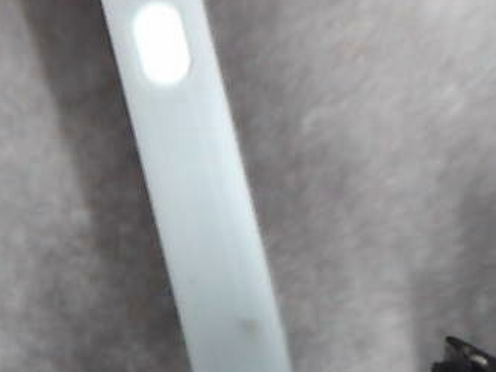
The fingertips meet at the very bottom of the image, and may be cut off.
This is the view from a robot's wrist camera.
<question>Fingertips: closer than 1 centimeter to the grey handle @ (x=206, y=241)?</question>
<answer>No.</answer>
